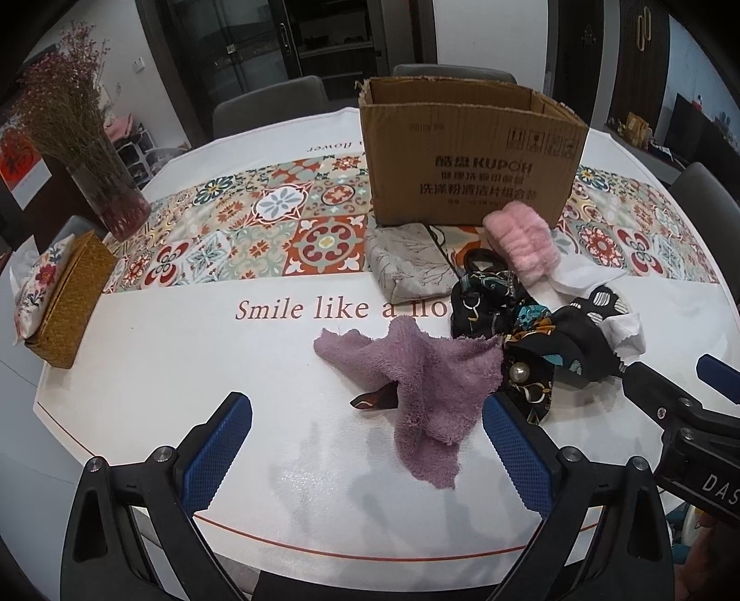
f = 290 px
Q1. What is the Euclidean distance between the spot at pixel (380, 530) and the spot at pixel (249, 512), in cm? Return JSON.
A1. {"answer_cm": 11.2}

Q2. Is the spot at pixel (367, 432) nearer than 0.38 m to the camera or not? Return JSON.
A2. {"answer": true}

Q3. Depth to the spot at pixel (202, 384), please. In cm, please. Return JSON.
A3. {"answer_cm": 25.4}

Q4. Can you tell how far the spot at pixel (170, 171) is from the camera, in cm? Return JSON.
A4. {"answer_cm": 63.9}

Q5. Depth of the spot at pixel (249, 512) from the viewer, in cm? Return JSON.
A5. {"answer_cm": 18.3}

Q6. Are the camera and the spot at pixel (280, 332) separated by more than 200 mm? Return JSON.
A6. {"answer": true}

